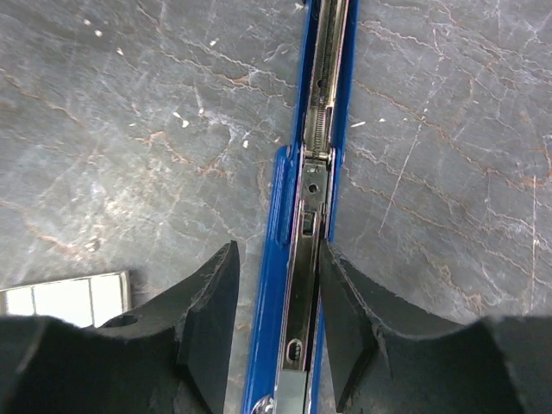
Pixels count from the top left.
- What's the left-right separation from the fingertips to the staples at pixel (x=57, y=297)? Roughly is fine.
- left by 10 cm
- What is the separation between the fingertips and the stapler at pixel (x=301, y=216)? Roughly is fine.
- about 2 cm
